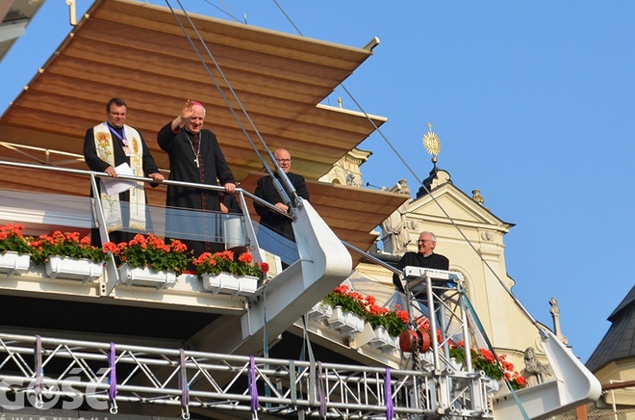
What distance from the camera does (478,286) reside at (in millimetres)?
35545

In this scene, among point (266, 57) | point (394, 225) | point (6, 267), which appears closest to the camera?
point (6, 267)

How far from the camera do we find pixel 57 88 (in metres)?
20.1

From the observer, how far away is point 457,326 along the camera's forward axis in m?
18.0

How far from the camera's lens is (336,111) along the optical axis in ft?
72.4

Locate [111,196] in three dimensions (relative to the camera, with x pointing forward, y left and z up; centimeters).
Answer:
(1548, 212, 13)

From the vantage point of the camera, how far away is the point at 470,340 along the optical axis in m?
17.8

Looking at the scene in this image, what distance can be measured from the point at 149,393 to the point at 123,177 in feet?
10.3

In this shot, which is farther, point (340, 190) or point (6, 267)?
point (340, 190)

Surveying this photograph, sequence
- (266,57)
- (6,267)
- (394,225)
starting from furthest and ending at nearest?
1. (394,225)
2. (266,57)
3. (6,267)

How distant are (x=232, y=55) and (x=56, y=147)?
3.14 metres

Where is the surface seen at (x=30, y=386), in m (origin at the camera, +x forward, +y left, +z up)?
(13.78, 2.62, -1.61)

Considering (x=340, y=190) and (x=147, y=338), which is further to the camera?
(x=340, y=190)

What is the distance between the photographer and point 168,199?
15886 millimetres

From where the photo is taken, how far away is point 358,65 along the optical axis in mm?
20129

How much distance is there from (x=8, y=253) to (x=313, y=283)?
9.94ft

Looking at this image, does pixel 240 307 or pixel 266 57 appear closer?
pixel 240 307

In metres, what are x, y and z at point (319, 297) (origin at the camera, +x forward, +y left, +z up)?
(15.05, -0.02, -0.87)

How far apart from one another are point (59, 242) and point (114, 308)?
112 centimetres

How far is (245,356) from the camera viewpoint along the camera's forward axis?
14.7 meters

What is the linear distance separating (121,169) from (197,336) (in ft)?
7.82

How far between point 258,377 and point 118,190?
2.40 metres

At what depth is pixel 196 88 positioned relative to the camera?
67.6 feet
